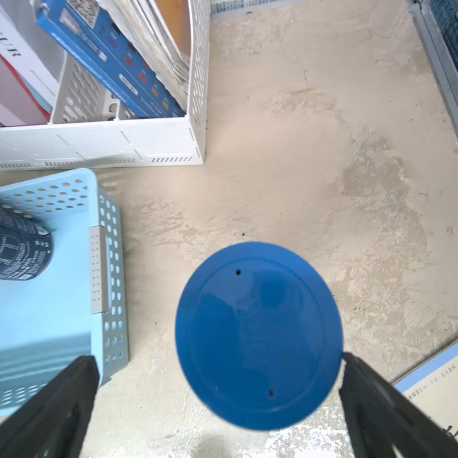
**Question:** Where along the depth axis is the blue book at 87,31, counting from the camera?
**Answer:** Approximately 0.236 meters

